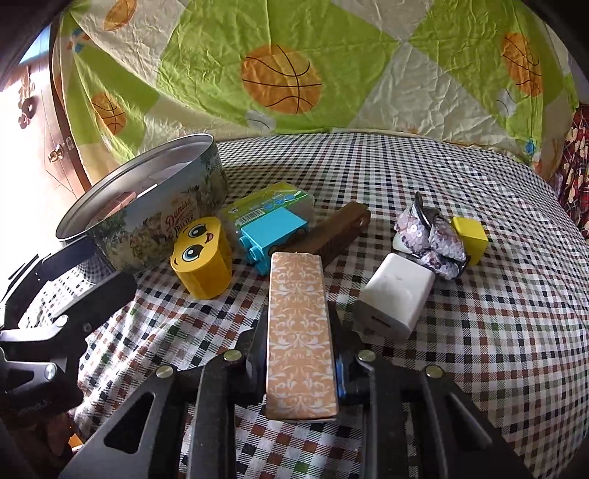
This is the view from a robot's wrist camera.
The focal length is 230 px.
### Toward the checked cloth at (478, 332): must the patterned box at (300, 332) shift left or right in the frame?
right

### Is the 2 in opening of the gripper wide enough for the patterned box at (300, 332)?
Yes.

